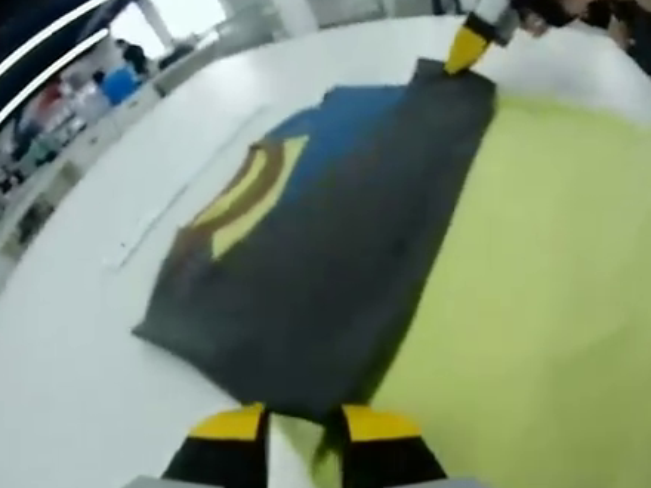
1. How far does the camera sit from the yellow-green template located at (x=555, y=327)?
Roughly 114 millimetres from the viewpoint.
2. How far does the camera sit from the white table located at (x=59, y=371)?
Roughly 204 millimetres from the viewpoint.
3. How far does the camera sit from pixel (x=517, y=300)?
Roughly 130 millimetres from the viewpoint.
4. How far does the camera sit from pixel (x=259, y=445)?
Roughly 76 millimetres from the viewpoint.
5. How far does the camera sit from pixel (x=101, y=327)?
Roughly 221 millimetres from the viewpoint.
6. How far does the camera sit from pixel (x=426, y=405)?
Roughly 114 millimetres from the viewpoint.
